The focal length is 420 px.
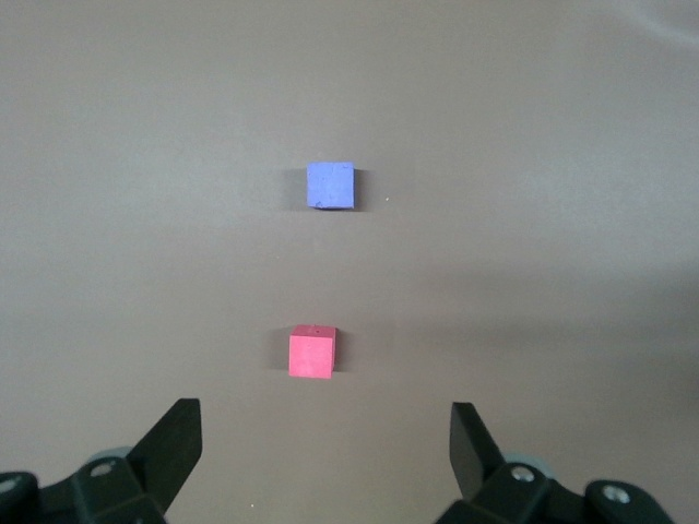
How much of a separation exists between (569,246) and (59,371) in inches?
31.79

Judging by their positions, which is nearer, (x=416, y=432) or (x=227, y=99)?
(x=227, y=99)

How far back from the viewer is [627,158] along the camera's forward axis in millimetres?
607

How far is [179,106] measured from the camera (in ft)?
2.023

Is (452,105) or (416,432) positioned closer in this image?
(452,105)

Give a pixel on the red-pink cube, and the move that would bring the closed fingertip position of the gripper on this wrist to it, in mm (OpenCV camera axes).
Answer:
(314, 353), offset (-44, 58, 425)

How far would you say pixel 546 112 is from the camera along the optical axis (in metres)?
0.604

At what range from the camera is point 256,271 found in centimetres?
63.8

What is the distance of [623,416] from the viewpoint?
64.4 cm

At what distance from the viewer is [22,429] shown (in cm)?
67.2

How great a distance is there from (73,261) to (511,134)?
0.683m

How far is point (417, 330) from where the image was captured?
0.640m

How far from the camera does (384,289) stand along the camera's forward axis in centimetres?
63.6

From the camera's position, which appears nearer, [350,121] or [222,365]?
[350,121]

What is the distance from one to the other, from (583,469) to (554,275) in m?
0.311

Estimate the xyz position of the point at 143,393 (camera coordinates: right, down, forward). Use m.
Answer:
(-0.329, 0.200, 0.662)

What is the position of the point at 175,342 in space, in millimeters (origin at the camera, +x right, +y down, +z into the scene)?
(-275, 117, 652)

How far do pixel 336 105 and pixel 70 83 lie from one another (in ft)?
1.293
